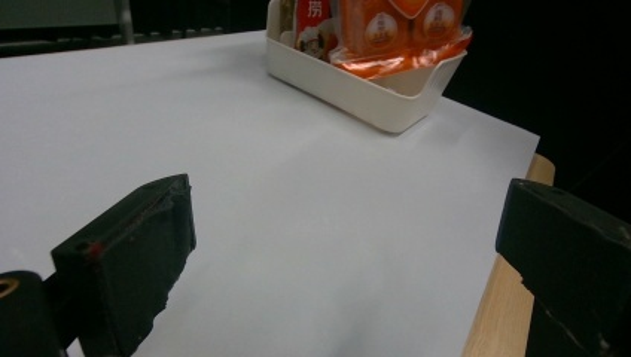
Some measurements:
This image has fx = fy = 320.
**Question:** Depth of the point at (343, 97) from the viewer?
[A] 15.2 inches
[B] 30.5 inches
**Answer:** A

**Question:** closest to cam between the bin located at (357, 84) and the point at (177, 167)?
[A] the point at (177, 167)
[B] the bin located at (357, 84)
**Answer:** A

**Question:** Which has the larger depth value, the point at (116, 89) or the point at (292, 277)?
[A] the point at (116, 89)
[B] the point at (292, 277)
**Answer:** A

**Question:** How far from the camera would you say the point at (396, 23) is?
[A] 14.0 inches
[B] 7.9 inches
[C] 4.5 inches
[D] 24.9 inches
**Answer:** A

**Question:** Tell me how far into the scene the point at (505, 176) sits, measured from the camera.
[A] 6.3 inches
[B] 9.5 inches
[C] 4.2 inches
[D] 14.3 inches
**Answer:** D

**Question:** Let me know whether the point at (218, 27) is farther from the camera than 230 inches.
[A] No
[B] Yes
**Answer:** A

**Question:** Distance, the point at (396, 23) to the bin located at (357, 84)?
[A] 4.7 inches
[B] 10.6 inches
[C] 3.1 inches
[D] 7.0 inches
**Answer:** C

